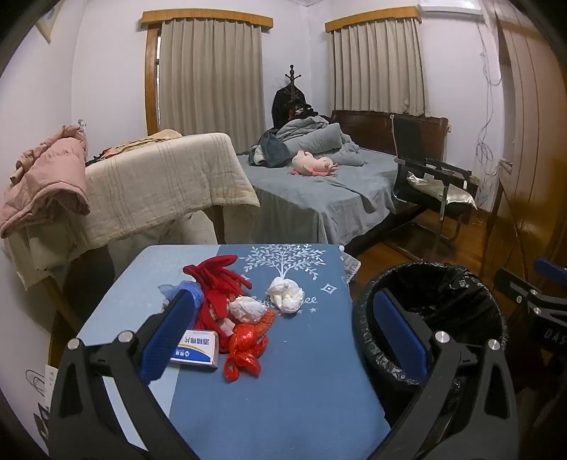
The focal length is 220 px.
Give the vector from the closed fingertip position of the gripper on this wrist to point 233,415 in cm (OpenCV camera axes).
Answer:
(-6.9, 21.2, 7.8)

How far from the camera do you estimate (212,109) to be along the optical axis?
233.7 cm

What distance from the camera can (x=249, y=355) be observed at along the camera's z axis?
0.271 m

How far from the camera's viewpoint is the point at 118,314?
349mm

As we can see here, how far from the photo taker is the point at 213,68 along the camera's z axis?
81.92 inches

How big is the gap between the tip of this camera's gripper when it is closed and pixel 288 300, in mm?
263

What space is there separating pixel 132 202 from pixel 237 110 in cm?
249.1

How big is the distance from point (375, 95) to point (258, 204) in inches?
103.35

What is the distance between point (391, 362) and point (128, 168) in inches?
32.83

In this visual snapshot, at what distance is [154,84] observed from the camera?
178.6 centimetres

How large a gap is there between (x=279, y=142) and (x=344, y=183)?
2.862ft

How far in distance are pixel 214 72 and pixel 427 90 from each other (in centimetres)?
262.1

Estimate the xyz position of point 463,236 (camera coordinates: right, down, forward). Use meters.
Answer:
(1.651, 0.040, 1.515)

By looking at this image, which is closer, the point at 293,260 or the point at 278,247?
the point at 293,260

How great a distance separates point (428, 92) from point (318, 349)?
9.444 ft

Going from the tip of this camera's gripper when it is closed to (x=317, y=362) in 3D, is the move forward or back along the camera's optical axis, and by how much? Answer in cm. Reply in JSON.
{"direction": "forward", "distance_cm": 15.8}

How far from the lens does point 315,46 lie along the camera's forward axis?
104.52 inches

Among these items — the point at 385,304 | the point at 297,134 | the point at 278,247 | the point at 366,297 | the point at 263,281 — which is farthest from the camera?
the point at 297,134

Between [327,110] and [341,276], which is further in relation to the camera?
[327,110]

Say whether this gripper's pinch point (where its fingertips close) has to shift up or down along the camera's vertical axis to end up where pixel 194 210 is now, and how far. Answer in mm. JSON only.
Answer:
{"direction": "up", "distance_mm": 117}

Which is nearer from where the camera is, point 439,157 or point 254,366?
point 254,366

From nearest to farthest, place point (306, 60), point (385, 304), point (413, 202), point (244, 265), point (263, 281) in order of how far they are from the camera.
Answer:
point (385, 304)
point (263, 281)
point (244, 265)
point (413, 202)
point (306, 60)

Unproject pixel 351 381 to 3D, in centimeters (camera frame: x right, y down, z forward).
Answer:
(9.7, 21.6, 25.3)

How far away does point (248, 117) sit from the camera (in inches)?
106.15

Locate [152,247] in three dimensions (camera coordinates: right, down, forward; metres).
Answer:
(-0.416, 0.047, 0.598)

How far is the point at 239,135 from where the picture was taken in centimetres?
273.2

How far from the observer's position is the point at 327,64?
2652 millimetres
